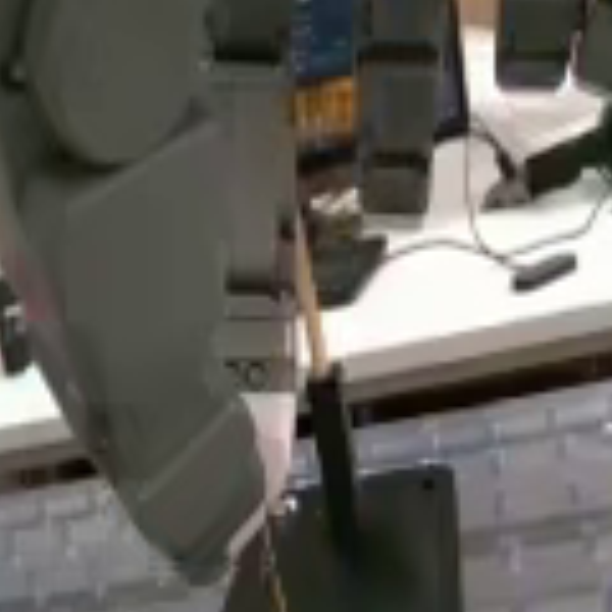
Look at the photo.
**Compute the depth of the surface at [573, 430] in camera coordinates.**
Roughly 256 millimeters.

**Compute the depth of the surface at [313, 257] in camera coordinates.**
Roughly 844 millimeters.

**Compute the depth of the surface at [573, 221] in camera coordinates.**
Roughly 752 millimeters.

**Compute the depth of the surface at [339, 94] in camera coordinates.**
Roughly 901 millimeters.

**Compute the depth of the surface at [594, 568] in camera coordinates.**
Roughly 190 millimeters.

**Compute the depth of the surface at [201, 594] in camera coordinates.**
Roughly 232 millimeters.

